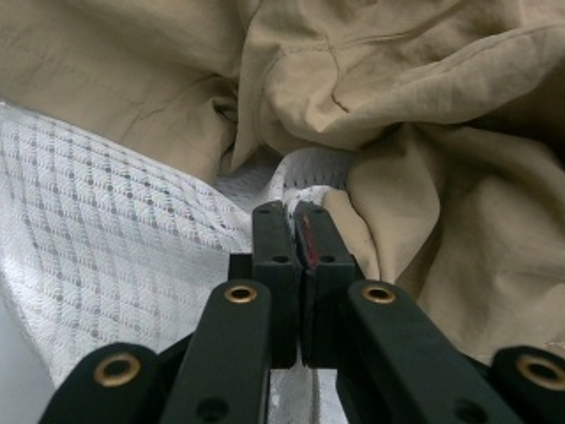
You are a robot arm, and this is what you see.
What is the distance between the camera and pixel (66, 163) in centimeters? Tell me briefly.
=> Looks like 11.7 cm.
Can you tell how far pixel (87, 297) is from the camera in centimeters? Tell me briefly.
=> It's roughly 11.9 cm from the lens.
Now find how far pixel (66, 163) is from pixel (156, 285). Report lengths in centimeters. Tell me briefly.
=> roughly 4.9 cm
